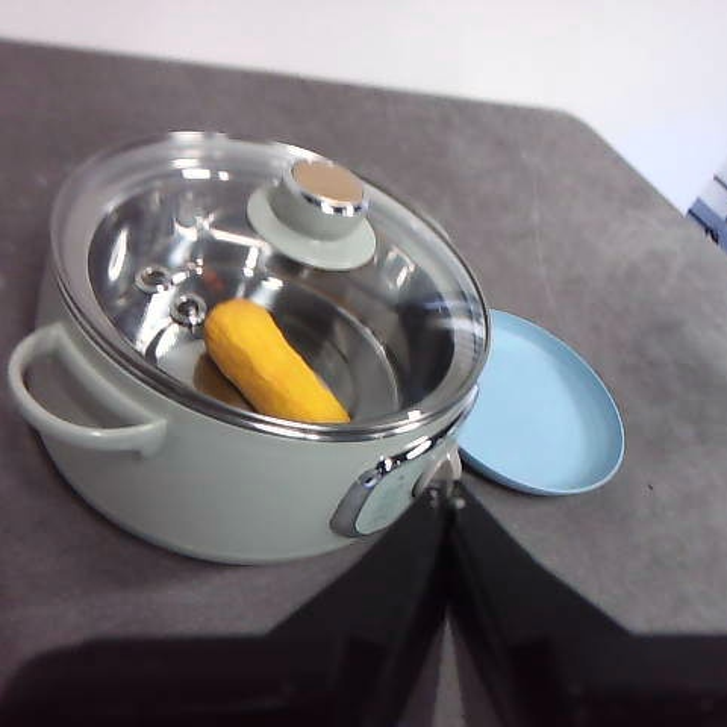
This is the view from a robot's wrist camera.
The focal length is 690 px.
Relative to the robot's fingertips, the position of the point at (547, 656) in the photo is lower.
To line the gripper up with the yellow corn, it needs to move 115 millimeters to the left.
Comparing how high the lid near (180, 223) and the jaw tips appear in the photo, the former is higher.
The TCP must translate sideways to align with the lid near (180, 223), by 160 millimeters to the left.
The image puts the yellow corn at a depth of 399 millimeters.
